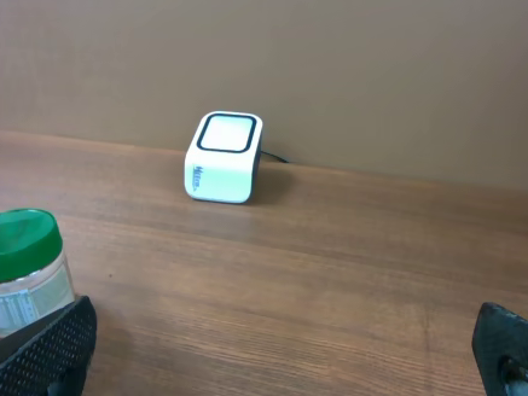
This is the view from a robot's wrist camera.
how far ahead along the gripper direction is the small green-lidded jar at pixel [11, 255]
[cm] Roughly 14.6 cm.
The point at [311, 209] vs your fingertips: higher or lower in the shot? The point at [311, 209] is higher in the shot.
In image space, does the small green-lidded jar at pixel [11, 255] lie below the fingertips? No.
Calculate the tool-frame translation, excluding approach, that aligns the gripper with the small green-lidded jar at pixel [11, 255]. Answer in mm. It's 188 mm left and 88 mm down in the gripper's frame.
